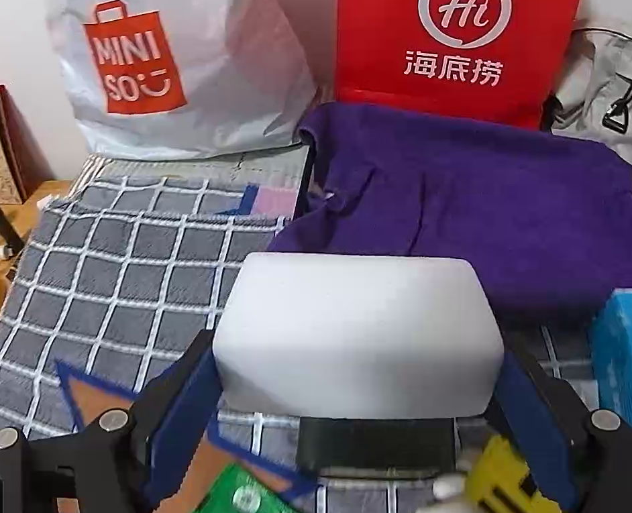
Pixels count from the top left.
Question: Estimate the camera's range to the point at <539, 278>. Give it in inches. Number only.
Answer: 11.9

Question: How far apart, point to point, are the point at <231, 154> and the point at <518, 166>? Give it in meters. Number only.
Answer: 0.299

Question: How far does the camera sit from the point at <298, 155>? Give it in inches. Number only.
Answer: 15.8

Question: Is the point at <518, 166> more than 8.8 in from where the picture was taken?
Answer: yep

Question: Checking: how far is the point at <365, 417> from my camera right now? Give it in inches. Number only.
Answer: 4.4

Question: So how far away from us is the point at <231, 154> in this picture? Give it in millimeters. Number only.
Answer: 401

